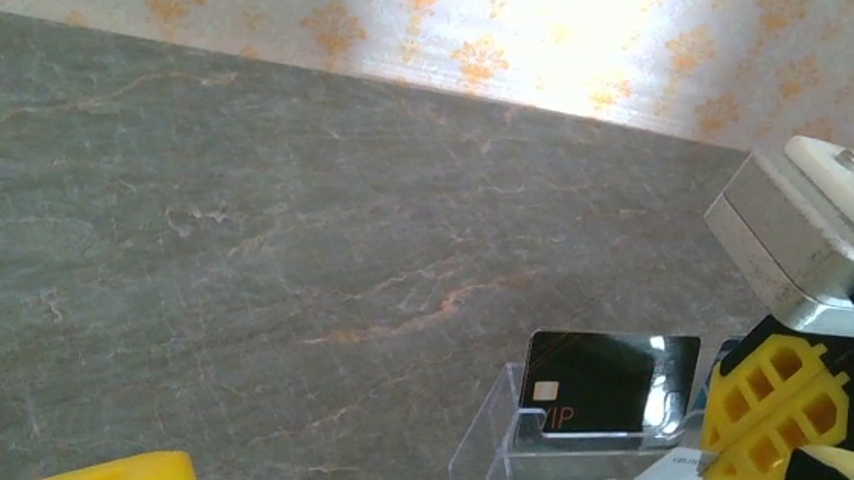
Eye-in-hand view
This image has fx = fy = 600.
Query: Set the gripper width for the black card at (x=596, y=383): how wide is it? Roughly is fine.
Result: Approx. 5cm
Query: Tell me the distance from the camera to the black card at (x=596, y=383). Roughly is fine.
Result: Approx. 27cm
